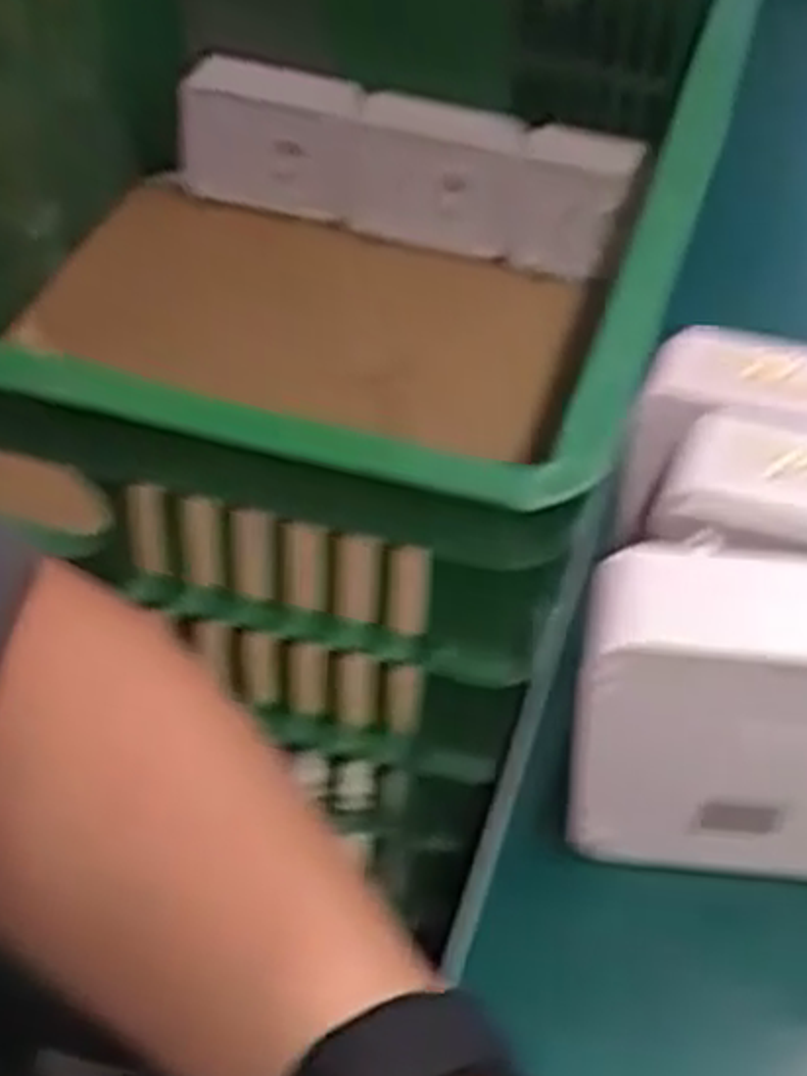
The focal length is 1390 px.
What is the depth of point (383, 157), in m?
1.03
